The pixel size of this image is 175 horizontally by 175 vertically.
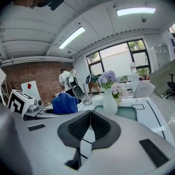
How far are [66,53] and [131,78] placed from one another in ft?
12.42

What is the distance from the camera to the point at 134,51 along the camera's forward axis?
1.68 meters

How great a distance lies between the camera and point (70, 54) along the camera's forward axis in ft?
10.03

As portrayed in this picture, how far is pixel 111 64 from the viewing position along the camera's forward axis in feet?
8.38

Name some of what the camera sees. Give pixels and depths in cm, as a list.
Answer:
- pot [110,104]: 31.8 cm

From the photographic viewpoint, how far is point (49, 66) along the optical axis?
2.43 m

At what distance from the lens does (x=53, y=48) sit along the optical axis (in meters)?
1.93

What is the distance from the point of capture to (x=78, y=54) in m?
3.12

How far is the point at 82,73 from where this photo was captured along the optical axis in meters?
3.52

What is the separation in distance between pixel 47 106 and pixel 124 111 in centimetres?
311.6

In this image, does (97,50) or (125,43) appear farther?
(97,50)

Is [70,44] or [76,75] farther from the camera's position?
[70,44]

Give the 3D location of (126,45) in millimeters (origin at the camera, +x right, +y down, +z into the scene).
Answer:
(1978, -2240, 1810)

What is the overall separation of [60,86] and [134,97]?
3.31 meters

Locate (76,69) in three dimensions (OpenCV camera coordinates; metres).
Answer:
(-0.838, -1.304, 3.713)

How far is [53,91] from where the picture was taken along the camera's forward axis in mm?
2592

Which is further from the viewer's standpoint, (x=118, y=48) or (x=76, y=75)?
(x=118, y=48)

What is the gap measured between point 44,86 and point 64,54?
2236 millimetres
